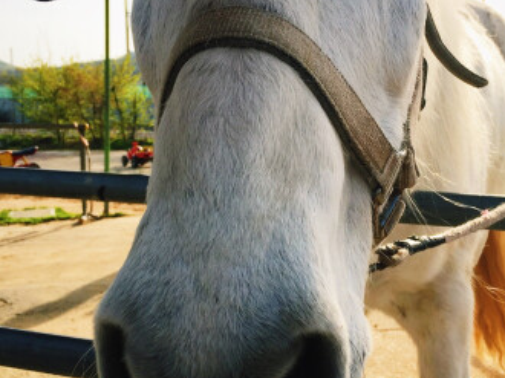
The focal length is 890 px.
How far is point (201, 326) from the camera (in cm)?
41.9
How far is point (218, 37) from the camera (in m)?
0.484
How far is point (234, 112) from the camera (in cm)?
45.5
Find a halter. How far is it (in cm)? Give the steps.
Pixel: (326, 92)
Endpoints: (198, 16), (415, 162)
Size in the image = sqrt((415 - 198)^2 + (162 - 16)^2) = 262 px
Real size: about 14.7 cm
Depth = focal length * real size / size in the image = 890 * 14.7 / 262 = 49.9 cm
